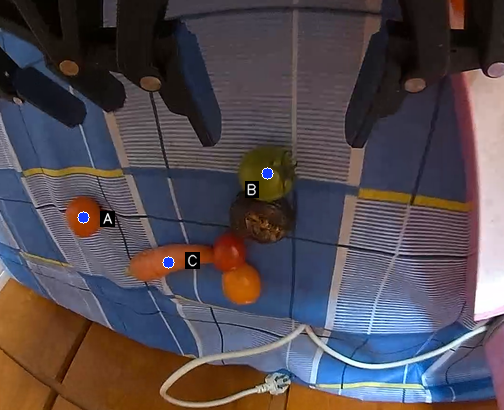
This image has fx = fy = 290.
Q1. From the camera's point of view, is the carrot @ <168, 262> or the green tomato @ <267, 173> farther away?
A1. carrot

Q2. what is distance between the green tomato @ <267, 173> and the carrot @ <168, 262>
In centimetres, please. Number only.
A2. 14.0

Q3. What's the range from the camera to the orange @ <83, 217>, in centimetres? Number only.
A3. 23.6

